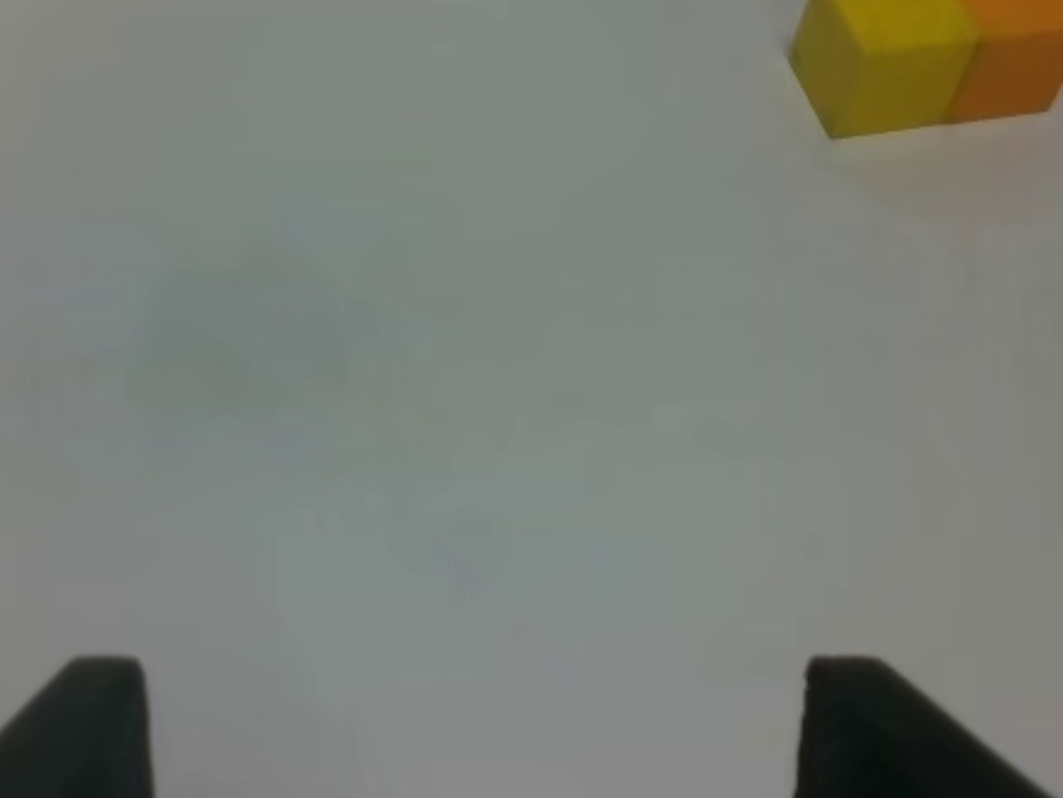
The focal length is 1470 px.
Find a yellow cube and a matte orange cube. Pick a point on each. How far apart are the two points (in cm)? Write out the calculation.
Yellow cube: pixel (884, 42), depth: about 45.2 cm
Matte orange cube: pixel (1025, 10), depth: about 45.8 cm
Offset across the image: about 4.6 cm
Depth offset = 45.8 - 45.2 = 0.6 cm
Total distance = sqrt(offset across the image^2 + depth offset^2) = sqrt(4.6^2 + 0.6^2) = 4.6 cm
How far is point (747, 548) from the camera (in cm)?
38.0
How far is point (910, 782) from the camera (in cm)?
9.8
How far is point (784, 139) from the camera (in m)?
0.472
